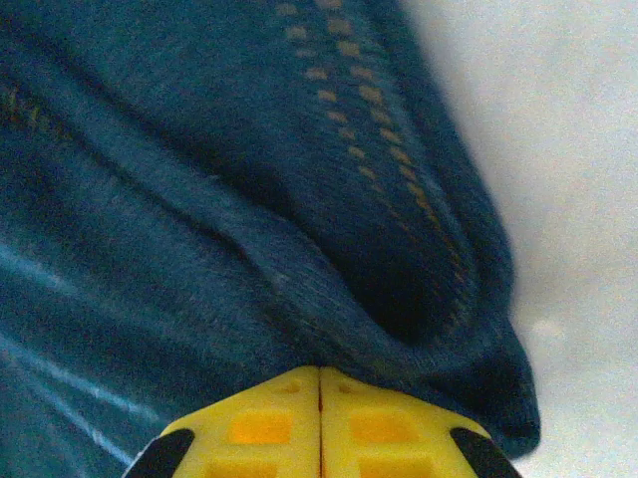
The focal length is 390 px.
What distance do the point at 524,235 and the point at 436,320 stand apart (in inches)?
1.09

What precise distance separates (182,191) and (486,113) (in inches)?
2.73

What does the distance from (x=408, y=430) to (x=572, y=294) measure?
0.038m

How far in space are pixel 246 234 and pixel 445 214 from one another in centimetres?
4.5

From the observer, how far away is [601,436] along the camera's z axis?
0.266 feet

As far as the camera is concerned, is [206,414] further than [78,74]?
No

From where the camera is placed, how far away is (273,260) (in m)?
0.091

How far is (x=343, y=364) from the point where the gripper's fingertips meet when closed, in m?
0.008

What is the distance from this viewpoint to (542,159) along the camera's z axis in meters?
0.062

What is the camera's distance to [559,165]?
0.201 feet

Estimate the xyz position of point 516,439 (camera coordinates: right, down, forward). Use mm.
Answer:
(46, 45, 87)

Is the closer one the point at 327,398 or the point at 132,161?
the point at 327,398

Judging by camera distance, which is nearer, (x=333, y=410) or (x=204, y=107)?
(x=333, y=410)

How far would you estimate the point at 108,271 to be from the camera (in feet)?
0.368

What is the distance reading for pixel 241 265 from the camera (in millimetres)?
99

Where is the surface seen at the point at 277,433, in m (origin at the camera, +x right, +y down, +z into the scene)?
(-0.007, 0.035, 0.071)

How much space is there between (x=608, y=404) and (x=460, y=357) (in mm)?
29

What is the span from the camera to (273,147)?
0.090m

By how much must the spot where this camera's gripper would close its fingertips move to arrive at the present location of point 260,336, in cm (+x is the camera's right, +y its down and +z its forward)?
(-1.5, -1.1, 0.6)

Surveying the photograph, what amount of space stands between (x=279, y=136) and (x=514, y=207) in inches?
1.99

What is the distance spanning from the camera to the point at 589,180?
0.060 meters

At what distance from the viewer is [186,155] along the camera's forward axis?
9.6 cm

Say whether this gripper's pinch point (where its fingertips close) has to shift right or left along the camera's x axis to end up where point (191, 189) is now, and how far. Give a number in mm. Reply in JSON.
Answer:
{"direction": "left", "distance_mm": 31}

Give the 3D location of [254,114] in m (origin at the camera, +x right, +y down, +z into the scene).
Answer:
(-0.013, -0.029, 0.088)
